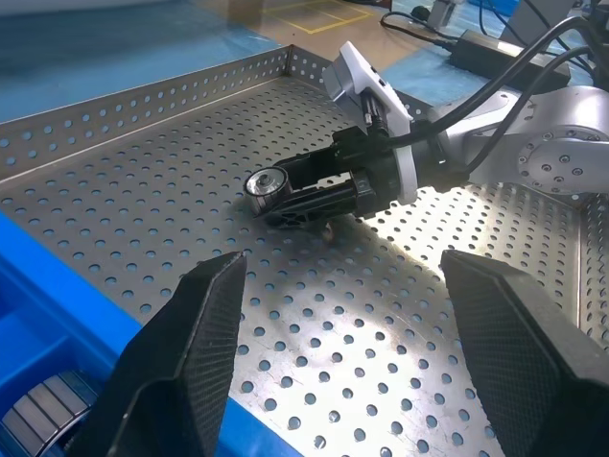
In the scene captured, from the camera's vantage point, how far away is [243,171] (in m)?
0.325

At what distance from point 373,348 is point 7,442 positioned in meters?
0.173

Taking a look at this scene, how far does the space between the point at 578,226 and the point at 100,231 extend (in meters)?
0.419

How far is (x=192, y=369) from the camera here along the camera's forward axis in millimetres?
64

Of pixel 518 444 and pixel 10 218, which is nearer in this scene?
pixel 518 444

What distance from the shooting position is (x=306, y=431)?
0.597 ft

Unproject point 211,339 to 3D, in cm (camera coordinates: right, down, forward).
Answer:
(-1.8, 2.2, 7.4)

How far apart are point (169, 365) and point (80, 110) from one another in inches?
11.75

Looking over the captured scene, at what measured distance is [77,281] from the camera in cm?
14.9

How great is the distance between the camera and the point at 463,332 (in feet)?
0.303

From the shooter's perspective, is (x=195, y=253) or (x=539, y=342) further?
(x=195, y=253)

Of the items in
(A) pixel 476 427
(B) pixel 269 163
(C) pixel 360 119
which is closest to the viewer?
(A) pixel 476 427

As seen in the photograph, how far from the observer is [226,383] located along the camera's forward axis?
0.275ft

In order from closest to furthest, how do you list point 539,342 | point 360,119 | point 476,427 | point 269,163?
point 539,342 < point 476,427 < point 360,119 < point 269,163

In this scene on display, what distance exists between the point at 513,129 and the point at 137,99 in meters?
0.299

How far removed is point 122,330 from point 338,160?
17.7cm

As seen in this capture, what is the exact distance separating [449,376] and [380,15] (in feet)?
2.912

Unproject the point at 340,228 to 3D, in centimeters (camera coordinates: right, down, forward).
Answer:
(2.9, 0.0, 29.6)

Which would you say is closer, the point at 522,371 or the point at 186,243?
the point at 522,371

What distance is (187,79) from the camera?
36.6 centimetres

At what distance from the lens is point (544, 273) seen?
0.994ft

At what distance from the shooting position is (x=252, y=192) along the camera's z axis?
0.277 m

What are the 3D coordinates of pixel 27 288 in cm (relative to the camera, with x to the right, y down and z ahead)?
(-11.4, 2.5, 15.2)
